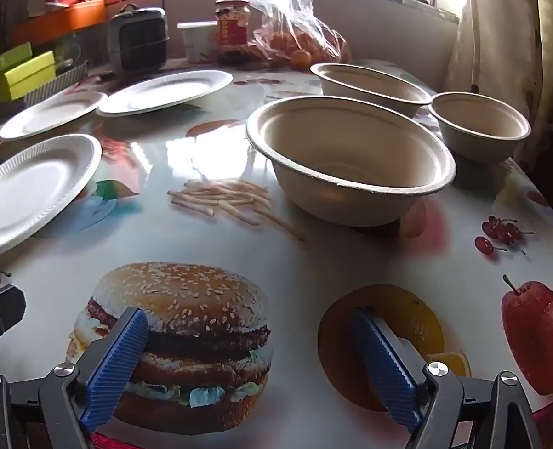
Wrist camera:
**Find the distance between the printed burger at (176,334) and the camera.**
approx. 11.1cm

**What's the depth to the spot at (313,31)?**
approx. 45.8cm

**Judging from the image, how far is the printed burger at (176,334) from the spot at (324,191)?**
approx. 9.5cm

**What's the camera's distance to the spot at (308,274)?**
approx. 14.1cm

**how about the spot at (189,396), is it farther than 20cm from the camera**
no

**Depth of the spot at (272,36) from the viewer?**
approx. 46.2cm

